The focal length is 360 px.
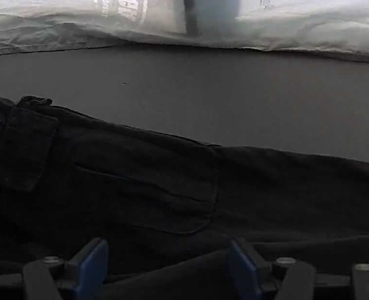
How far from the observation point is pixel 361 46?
44.3 centimetres

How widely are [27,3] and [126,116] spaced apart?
27.2 cm

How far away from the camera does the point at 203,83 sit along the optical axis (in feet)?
1.436

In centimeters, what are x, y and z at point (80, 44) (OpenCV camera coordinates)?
(-15.1, -15.6, 51.3)

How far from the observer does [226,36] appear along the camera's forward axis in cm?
47.5

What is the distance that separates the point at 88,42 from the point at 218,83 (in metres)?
0.211

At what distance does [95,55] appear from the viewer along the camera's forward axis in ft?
1.643

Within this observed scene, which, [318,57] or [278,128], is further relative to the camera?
[318,57]

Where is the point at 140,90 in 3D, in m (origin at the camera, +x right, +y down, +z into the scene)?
(-0.053, -0.071, 0.437)

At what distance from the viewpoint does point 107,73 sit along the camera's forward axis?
0.468m

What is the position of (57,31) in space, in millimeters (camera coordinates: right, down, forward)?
(-191, -181, 514)

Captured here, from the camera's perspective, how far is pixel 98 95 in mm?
438

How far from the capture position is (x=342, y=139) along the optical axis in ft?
1.183

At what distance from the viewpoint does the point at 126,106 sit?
420 mm

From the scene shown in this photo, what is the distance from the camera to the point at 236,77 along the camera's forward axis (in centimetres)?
44.1

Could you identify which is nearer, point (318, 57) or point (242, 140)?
point (242, 140)

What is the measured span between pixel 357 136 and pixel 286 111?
0.085 metres

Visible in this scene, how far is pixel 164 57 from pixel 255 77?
0.415 feet

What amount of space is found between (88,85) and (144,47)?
0.102 m

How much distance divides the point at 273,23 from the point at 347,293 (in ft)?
1.395
